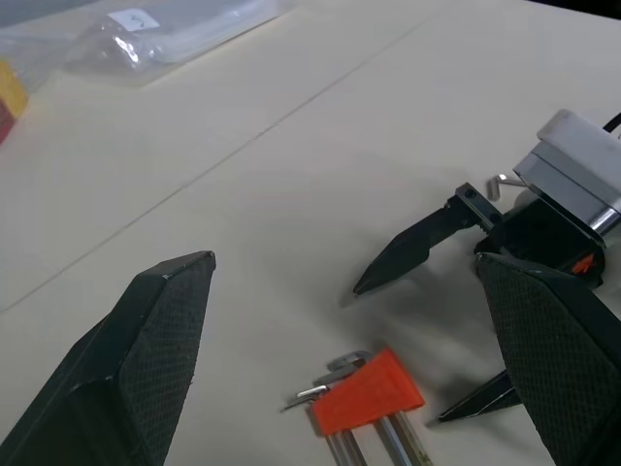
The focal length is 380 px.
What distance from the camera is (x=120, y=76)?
14.67 inches

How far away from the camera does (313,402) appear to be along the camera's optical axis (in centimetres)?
17.2

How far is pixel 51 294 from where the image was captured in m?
0.210

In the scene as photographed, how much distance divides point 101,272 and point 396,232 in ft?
0.583

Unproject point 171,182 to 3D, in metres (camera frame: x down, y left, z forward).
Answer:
(-0.039, 0.102, 0.274)

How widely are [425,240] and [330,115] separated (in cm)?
17.5

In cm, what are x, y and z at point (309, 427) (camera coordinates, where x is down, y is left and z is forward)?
(8.3, 0.2, 16.6)

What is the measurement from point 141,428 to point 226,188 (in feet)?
0.728

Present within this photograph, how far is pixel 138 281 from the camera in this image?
0.241ft

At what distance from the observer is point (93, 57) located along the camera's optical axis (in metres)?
0.381

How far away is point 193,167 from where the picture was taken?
285 millimetres

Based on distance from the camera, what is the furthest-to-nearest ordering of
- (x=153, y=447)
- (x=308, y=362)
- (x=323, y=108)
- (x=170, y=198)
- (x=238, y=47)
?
(x=238, y=47) > (x=323, y=108) > (x=170, y=198) > (x=308, y=362) > (x=153, y=447)

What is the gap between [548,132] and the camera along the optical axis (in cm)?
14.8

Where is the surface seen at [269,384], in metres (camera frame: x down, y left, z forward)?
(0.069, 0.020, 0.177)

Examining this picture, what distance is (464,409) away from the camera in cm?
16.8

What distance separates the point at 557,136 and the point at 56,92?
41.5 cm

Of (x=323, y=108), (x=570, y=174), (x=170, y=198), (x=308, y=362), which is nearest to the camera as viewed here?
(x=570, y=174)

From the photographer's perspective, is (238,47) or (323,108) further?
(238,47)

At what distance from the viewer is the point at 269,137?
31.2cm

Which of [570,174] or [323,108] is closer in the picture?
[570,174]

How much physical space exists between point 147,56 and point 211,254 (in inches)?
13.62

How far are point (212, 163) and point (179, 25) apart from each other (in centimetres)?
19.4

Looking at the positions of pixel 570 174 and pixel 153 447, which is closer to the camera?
pixel 153 447
